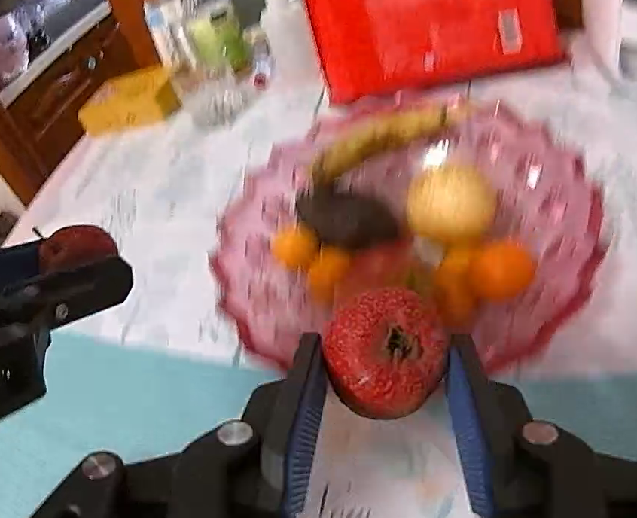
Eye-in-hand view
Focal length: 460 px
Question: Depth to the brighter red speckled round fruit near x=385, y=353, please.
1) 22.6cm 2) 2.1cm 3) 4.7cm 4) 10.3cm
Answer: 4)

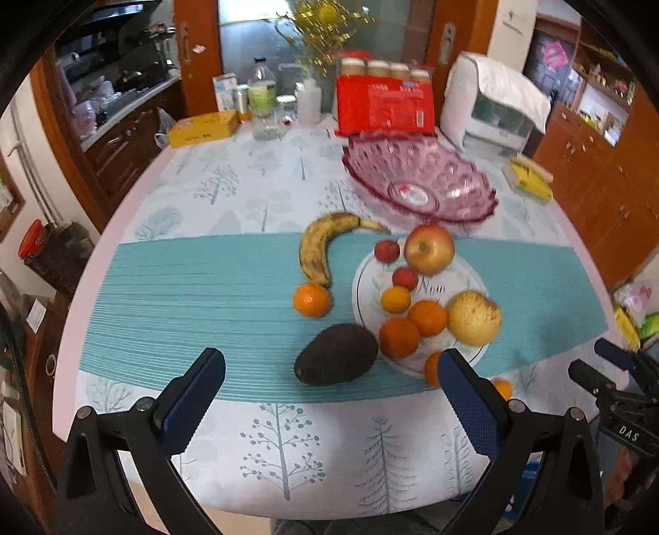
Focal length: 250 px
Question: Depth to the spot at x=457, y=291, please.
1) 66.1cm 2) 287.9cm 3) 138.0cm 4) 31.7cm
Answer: 4)

